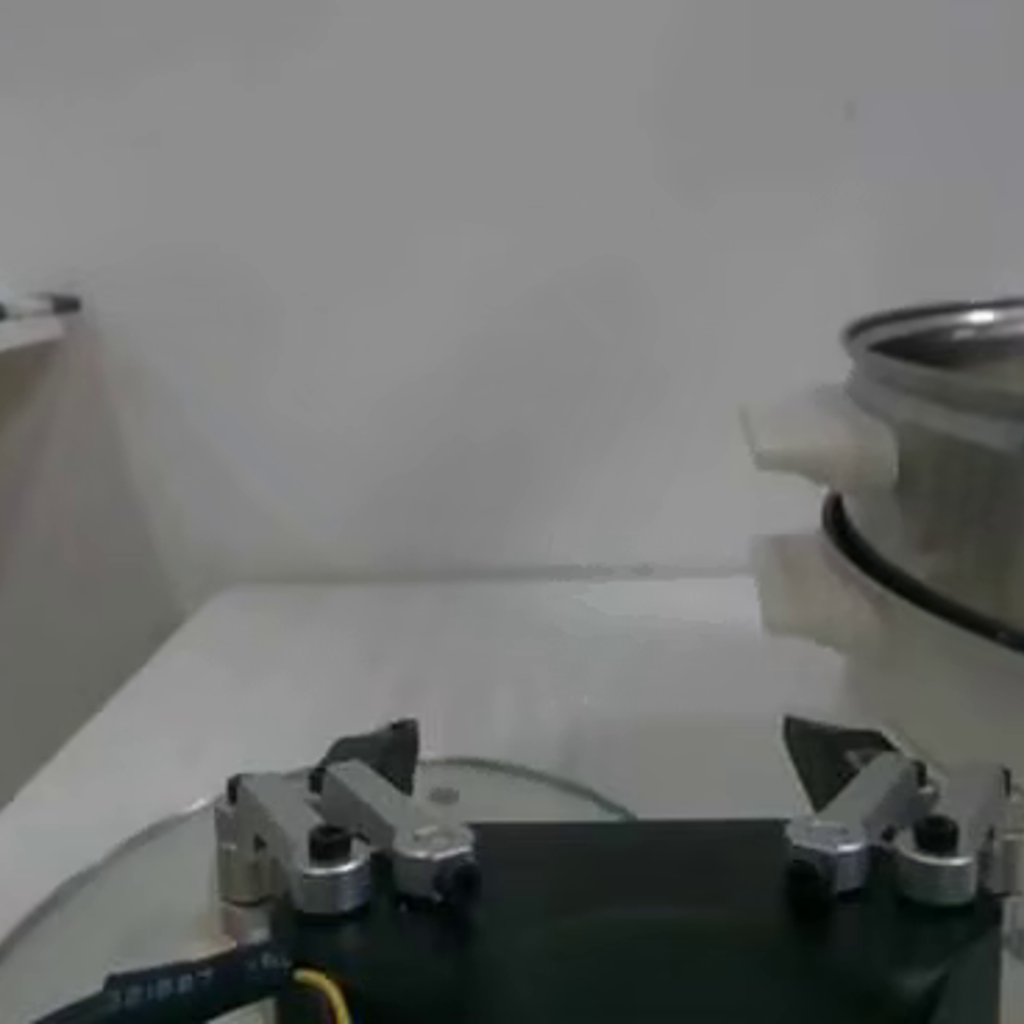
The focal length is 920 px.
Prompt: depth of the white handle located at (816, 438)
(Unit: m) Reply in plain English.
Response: The white handle located at (816, 438) appears at a camera distance of 0.30 m.

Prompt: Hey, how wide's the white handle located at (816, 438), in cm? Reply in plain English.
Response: To fit around the white handle located at (816, 438), the fingers should spread 4 cm.

